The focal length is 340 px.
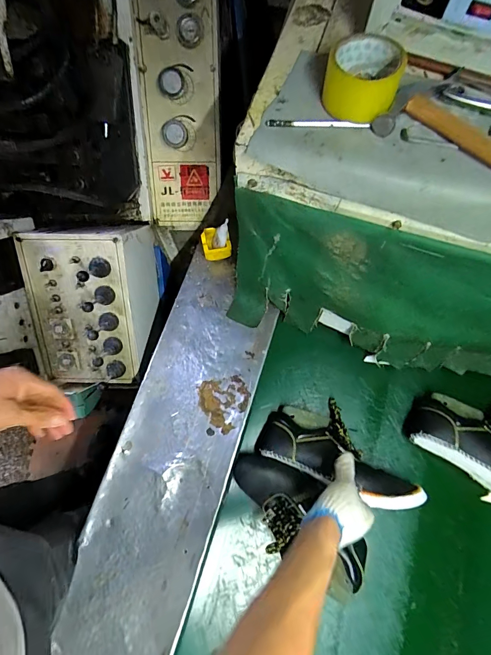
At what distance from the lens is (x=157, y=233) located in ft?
3.003

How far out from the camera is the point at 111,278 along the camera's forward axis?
70.3 cm

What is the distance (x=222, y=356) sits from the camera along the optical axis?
69.6 cm

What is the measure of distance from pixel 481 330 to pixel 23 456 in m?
1.546

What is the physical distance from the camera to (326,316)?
70.2 cm

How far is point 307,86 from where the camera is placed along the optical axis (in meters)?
0.449

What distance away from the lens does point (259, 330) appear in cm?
70.3

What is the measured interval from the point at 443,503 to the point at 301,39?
0.832 metres

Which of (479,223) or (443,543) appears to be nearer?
(479,223)

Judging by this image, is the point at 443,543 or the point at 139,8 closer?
the point at 443,543

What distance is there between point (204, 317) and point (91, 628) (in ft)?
1.876

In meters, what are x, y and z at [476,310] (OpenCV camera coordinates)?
(0.370, -0.027, 0.537)

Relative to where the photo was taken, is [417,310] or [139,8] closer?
[417,310]

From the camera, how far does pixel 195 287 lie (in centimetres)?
74.8

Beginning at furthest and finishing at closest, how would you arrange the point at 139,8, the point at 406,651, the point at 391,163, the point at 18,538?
1. the point at 139,8
2. the point at 406,651
3. the point at 18,538
4. the point at 391,163

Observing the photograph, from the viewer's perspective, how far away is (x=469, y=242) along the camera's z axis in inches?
17.65

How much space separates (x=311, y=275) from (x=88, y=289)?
0.463m

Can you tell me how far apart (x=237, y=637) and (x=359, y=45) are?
677 millimetres

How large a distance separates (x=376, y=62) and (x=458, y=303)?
364 millimetres

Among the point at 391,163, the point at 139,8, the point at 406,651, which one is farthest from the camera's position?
the point at 139,8

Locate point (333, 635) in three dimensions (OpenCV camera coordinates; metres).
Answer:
(0.152, 0.532, 0.579)

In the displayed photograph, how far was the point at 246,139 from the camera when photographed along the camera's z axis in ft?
1.396

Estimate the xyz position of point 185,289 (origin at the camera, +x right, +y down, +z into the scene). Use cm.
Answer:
(-13.3, -8.5, 74.6)
